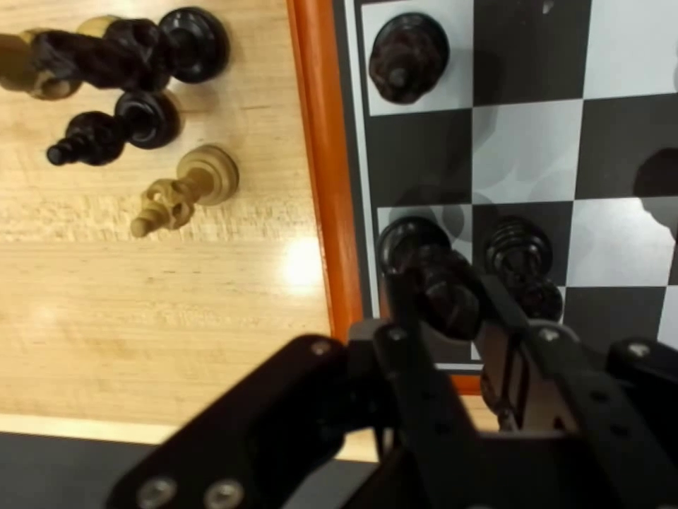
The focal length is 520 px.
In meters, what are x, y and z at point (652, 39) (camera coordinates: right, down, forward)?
(0.108, -0.074, 0.177)

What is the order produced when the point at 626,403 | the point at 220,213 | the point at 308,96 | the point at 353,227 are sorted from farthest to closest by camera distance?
1. the point at 220,213
2. the point at 353,227
3. the point at 308,96
4. the point at 626,403

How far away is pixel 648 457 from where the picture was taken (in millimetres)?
78

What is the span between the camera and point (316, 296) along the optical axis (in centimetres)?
27.8

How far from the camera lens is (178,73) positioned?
22.4 cm

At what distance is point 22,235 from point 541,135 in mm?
277

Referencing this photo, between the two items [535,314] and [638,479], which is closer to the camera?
[638,479]

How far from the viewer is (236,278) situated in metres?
0.283

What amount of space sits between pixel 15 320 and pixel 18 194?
91 millimetres

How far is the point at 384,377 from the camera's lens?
103 millimetres

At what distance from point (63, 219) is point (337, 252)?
0.511 feet

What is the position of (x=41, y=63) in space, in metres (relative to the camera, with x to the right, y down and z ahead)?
(-0.086, -0.055, 0.151)

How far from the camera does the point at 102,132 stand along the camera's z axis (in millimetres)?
203

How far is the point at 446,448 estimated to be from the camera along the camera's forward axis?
3.18 inches

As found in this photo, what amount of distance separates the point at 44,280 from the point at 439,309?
0.839 feet

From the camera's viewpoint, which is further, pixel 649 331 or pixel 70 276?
pixel 70 276

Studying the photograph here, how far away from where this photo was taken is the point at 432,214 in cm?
22.3

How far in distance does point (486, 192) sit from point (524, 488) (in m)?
0.150

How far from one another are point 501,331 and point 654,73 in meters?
0.114

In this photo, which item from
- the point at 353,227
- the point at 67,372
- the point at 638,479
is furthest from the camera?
the point at 67,372

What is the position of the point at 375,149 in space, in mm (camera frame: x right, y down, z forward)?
(15, -44, 215)

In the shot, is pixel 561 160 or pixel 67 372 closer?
pixel 561 160

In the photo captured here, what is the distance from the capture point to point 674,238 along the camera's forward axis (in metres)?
0.204
